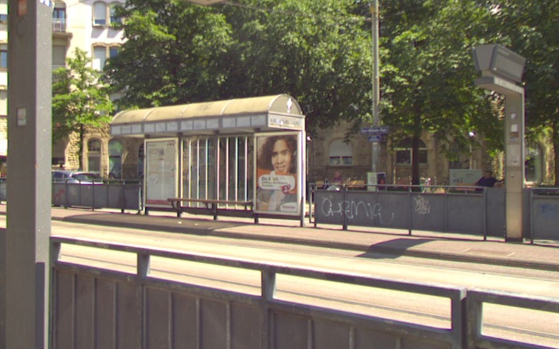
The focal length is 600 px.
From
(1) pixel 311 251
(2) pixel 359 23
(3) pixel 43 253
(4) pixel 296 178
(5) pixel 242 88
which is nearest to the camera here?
(3) pixel 43 253

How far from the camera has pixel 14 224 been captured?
15896mm

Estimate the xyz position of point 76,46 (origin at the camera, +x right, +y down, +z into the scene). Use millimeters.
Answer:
(-15485, -9488, 43603)

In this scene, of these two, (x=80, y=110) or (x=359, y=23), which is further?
(x=80, y=110)

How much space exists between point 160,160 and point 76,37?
3161 centimetres

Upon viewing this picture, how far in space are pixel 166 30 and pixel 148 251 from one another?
20096mm

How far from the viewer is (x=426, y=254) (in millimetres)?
10098

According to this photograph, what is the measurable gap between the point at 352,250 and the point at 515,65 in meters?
4.06

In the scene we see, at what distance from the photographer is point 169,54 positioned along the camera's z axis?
3278 centimetres

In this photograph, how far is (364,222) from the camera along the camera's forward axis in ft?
42.0

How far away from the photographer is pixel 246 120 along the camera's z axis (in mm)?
12800

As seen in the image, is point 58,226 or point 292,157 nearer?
point 292,157

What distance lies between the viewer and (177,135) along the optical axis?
15.8 meters

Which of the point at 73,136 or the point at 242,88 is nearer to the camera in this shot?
the point at 242,88

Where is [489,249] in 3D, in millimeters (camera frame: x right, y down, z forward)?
(3293, 1155, 10095)

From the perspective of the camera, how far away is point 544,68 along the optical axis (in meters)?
17.3

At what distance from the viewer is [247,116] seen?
12.7m

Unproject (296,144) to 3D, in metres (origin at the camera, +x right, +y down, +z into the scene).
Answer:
(0.36, -0.66, 13.59)

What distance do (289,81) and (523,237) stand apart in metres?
16.2

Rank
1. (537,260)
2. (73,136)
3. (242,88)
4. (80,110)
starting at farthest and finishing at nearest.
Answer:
(73,136) → (80,110) → (242,88) → (537,260)

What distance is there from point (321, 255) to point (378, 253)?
96 centimetres

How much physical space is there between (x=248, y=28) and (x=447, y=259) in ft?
62.6

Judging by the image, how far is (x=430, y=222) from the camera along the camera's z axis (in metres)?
12.0
